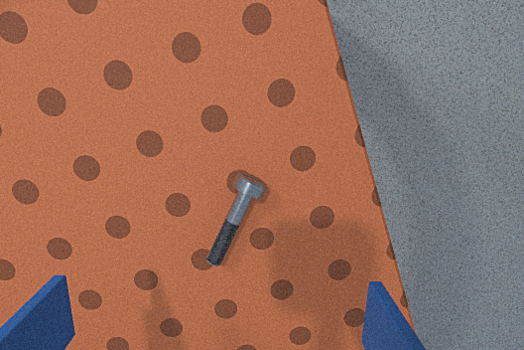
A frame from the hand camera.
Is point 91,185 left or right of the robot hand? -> Left
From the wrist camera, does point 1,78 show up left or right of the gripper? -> Left
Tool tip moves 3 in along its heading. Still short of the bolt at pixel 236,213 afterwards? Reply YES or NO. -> NO
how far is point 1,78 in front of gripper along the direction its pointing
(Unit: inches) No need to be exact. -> 2 in
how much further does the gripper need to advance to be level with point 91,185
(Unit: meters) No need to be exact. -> 0.06 m
